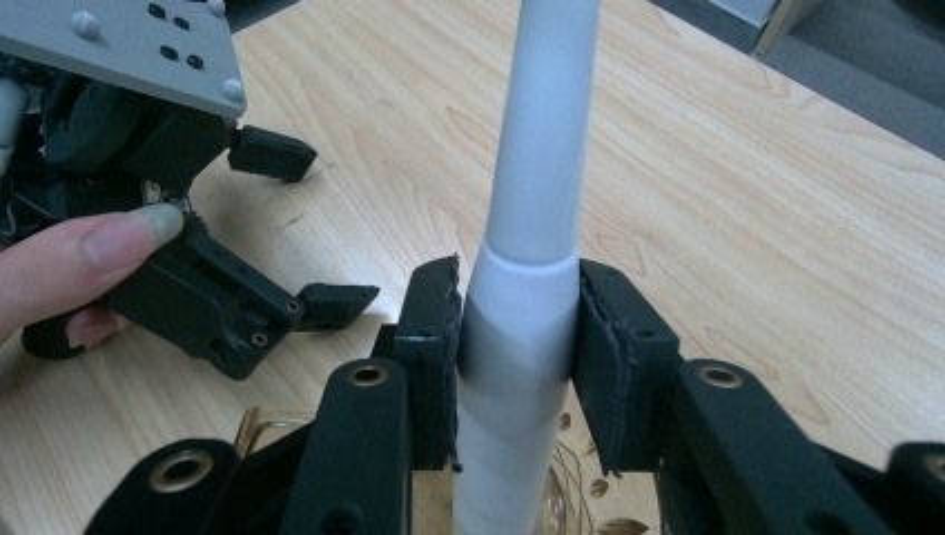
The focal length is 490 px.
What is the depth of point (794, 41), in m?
1.239
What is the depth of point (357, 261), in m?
0.251
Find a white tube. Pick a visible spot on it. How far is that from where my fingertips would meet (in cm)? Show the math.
Where the fingertips would meet: pixel (509, 295), depth ≈ 11.2 cm
White tube: pixel (520, 317), depth ≈ 8.5 cm
Forward = object depth − fingertip depth = 8.5 − 11.2 = -2.7 cm
Right of the fingertips ≈ 0.0 cm
Down from the fingertips ≈ 0.2 cm
Distance = √(forward² + right² + down²) = √((-2.7)² + 0.0² + 0.2²) = 2.7 cm
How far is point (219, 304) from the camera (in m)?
0.164
